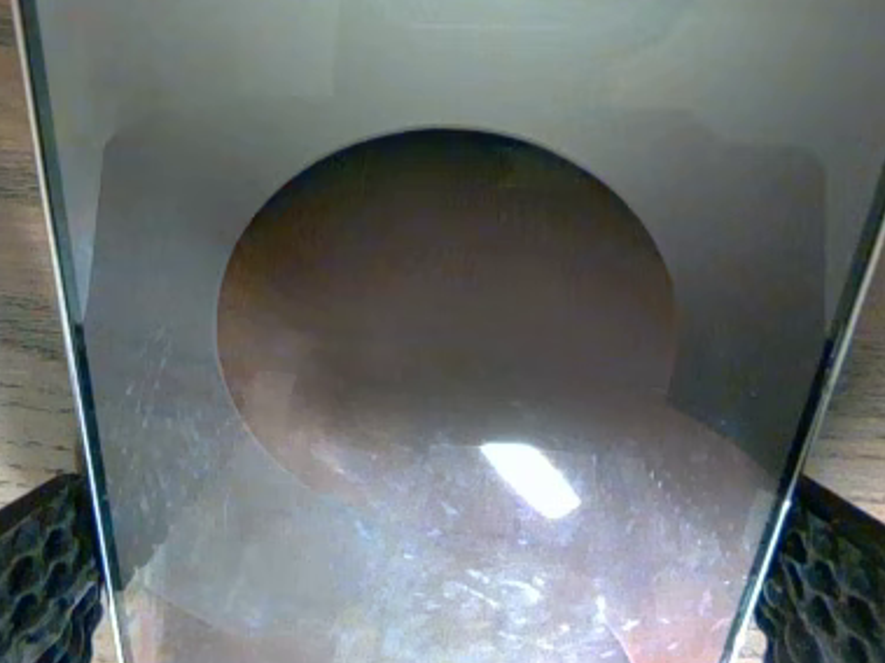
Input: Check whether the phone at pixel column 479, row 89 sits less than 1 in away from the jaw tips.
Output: no
